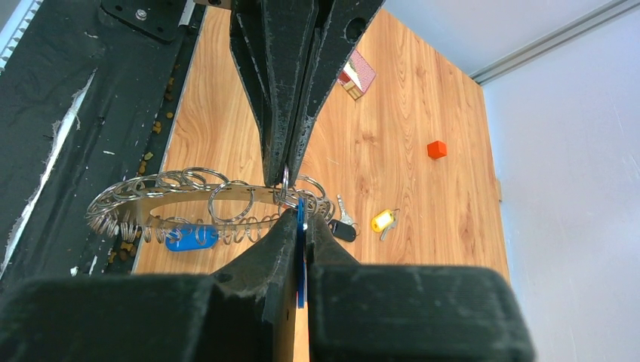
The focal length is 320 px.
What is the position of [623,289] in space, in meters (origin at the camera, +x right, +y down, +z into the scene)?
(0.520, 0.187, 0.544)

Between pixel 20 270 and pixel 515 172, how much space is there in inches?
33.55

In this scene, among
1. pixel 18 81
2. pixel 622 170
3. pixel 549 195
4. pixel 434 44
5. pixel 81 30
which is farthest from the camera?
pixel 434 44

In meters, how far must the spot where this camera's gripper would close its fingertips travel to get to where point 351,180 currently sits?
0.33

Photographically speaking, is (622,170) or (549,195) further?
(549,195)

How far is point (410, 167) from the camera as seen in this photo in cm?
56.7

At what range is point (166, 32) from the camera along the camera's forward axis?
0.35m

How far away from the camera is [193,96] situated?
35.7 cm

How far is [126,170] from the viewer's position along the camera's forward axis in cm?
29.8

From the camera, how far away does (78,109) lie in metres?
0.28

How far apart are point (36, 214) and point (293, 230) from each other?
0.817 ft

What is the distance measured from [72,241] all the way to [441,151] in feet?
1.83

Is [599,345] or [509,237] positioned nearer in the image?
[599,345]

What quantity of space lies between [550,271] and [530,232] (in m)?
0.08

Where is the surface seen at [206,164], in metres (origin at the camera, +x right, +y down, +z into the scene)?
(-0.118, -0.015, 0.345)

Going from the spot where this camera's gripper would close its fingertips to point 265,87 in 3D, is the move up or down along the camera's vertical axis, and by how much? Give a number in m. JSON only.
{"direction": "up", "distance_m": 0.059}

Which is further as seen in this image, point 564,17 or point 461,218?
point 564,17

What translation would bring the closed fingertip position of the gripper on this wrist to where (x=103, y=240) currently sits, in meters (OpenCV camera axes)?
(-0.176, 0.035, 0.125)

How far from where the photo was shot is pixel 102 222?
178 millimetres

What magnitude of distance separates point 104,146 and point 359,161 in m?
0.33

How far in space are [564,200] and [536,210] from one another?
53mm

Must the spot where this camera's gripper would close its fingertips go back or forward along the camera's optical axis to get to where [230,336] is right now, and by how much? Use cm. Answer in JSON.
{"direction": "back", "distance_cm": 10.6}

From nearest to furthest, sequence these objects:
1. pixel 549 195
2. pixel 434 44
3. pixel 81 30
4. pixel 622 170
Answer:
pixel 81 30, pixel 622 170, pixel 549 195, pixel 434 44

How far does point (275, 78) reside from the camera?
123 millimetres

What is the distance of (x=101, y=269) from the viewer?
267mm

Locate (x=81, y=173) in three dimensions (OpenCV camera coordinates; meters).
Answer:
(-0.202, -0.005, 0.276)

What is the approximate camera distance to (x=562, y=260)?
622 mm
